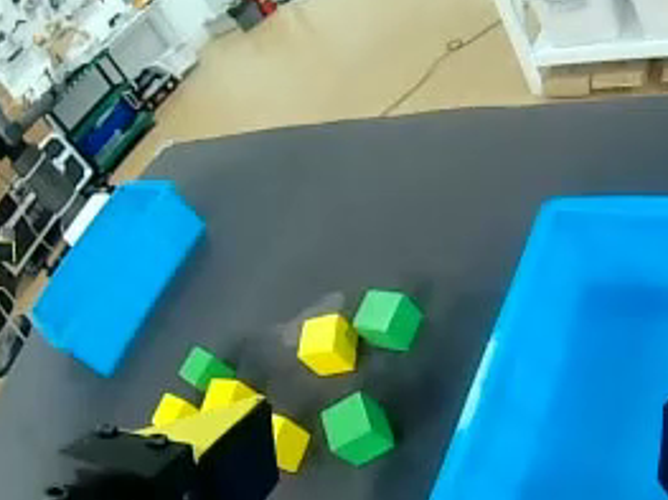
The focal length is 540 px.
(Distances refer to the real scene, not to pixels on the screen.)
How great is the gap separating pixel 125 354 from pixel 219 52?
417.5 centimetres

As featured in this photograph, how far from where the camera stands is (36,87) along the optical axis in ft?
9.441

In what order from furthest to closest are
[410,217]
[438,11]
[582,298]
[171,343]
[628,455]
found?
[438,11] > [171,343] > [410,217] > [582,298] > [628,455]

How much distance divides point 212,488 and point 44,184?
3.690 m

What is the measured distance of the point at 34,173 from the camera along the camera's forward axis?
10.213ft

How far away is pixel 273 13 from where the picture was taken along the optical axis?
4.182 meters

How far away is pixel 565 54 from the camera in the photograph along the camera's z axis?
1.459 m

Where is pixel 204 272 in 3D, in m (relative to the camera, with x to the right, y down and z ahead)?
(-0.146, 0.026, 0.590)

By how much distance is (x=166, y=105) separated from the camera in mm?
4169

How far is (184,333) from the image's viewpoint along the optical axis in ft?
1.773

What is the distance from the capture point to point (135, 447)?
0.255 ft

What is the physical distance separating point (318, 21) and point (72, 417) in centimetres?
326.3

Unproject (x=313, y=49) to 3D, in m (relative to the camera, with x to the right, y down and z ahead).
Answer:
(-0.161, -1.154, 3.001)

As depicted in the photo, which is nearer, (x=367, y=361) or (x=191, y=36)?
(x=367, y=361)

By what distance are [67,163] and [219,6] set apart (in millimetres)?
2252

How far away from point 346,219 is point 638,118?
0.897ft

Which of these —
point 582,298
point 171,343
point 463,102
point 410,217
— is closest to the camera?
point 582,298

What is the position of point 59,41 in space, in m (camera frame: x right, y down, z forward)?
(-2.628, -1.759, 4.184)

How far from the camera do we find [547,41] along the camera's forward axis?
150.0 cm

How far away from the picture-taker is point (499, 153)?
437 mm

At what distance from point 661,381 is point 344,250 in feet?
0.965

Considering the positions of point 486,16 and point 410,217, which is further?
point 486,16

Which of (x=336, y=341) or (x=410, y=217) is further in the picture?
(x=410, y=217)
